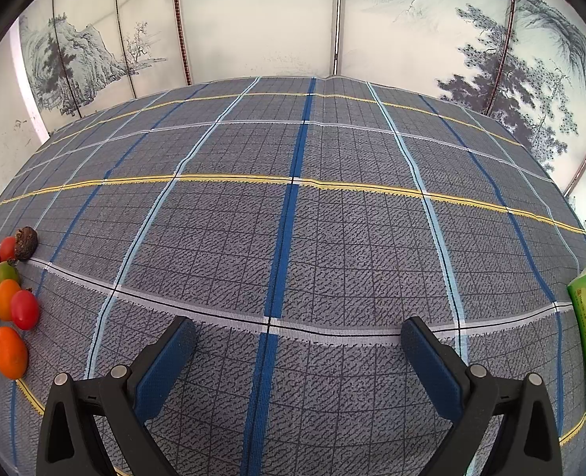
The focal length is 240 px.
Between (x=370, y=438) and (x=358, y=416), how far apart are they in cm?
1.3

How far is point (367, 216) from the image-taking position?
15.6 centimetres

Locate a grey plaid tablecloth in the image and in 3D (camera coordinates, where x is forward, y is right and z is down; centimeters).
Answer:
[299,226], at (15.1, 0.4, -0.7)

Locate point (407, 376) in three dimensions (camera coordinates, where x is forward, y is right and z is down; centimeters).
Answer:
(9.2, 5.4, 6.5)

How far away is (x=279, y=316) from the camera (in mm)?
115

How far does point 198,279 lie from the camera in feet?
0.422

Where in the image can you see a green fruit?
(4, 273)

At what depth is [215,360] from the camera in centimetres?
10.0

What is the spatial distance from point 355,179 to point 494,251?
12.5 cm

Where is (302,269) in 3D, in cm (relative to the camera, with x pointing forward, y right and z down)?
(13.2, 0.5, 1.7)

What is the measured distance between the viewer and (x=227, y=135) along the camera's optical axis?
0.764ft

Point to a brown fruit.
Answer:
(25, 238)

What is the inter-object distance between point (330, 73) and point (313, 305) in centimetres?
75.5

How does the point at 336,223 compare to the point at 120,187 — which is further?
the point at 120,187

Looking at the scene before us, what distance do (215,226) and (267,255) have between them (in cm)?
4.3

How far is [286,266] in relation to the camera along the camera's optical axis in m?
0.133

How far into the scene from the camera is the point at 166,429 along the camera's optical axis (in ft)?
0.248

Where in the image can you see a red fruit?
[24, 309]

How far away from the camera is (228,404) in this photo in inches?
3.43

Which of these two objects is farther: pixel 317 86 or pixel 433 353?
pixel 317 86

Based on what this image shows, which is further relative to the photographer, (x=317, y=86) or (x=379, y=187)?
(x=317, y=86)
